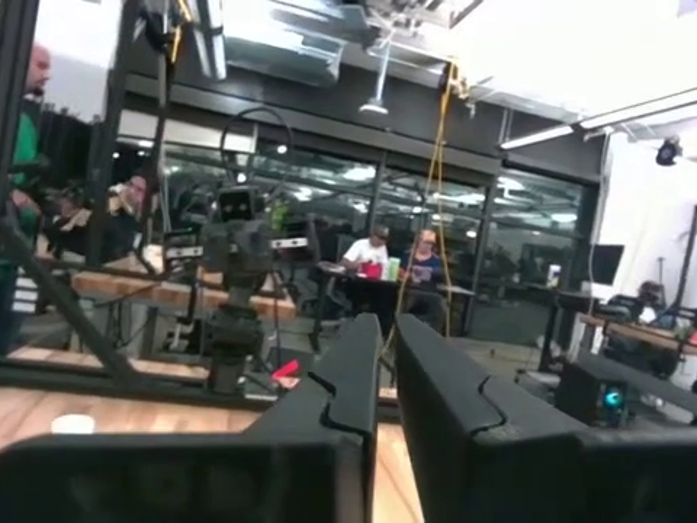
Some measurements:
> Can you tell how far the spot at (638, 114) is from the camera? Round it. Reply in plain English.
Along the camera's viewing axis, the spot at (638, 114) is 3.9 m out.
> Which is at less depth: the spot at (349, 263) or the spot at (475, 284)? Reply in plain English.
Comparing the spot at (349, 263) and the spot at (475, 284), the smaller distance from the camera belongs to the spot at (349, 263).
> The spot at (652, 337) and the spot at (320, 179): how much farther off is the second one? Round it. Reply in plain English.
Compared with the spot at (652, 337), the spot at (320, 179) is farther from the lens by 1.6 m.
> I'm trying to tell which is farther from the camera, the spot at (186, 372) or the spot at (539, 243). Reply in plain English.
In this photo, of the spot at (186, 372) and the spot at (539, 243), the more distant one is the spot at (539, 243).
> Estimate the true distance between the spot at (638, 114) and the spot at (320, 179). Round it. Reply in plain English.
distance from the spot at (638, 114) to the spot at (320, 179) is roughly 2.9 m
